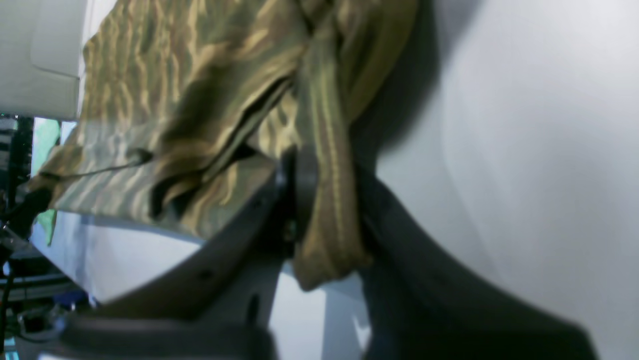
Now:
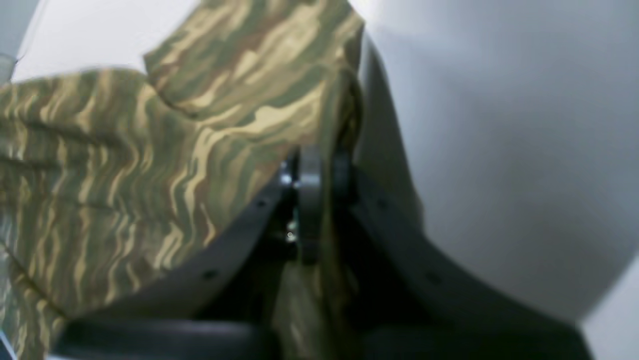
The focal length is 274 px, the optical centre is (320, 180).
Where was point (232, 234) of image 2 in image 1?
on the gripper
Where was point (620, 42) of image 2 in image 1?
out of view
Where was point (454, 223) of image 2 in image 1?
out of view
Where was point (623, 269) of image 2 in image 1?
out of view
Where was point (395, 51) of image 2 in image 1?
out of view
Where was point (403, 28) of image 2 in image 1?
out of view
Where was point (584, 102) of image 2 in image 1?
out of view
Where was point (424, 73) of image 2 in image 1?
out of view
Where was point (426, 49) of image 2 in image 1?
out of view
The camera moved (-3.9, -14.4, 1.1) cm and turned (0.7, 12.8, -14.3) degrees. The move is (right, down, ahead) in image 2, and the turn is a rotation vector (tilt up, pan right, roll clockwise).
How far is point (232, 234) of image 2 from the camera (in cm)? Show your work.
In image 1: it moves with the camera, so can't triangulate
Depth ≈ 7.3 cm
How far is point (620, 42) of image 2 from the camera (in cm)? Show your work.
In image 1: out of view, so can't triangulate
Depth ≈ 12.9 cm
